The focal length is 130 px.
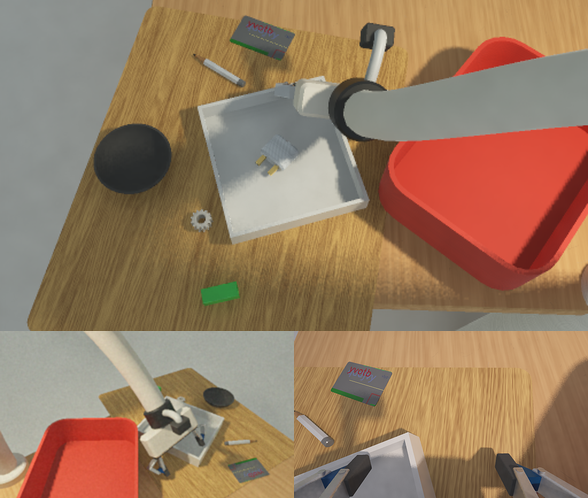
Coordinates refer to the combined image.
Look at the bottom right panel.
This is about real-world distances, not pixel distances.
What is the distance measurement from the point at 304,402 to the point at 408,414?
17.3cm

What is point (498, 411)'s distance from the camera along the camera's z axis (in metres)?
0.144

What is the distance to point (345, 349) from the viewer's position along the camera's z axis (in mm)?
227

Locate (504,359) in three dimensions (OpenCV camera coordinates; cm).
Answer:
(7.8, -6.7, 16.4)

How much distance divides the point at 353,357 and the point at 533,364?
10.07 inches

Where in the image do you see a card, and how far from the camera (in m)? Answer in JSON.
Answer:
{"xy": [362, 383], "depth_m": 0.193}

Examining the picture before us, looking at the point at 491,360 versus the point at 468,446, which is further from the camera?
the point at 491,360

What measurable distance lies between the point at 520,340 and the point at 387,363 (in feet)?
0.595

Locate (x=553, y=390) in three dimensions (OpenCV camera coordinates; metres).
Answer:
(0.118, -0.025, 0.142)

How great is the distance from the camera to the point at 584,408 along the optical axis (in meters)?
0.131

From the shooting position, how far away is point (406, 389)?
175 millimetres

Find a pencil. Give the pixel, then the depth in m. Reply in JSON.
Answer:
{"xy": [314, 430], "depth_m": 0.172}

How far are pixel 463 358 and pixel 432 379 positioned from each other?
1.93 inches

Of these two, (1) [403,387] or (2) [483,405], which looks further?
(1) [403,387]

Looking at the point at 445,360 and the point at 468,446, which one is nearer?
the point at 468,446

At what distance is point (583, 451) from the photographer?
120mm

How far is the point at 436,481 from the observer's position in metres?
0.134

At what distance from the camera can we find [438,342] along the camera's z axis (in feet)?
0.632

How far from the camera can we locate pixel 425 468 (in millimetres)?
133
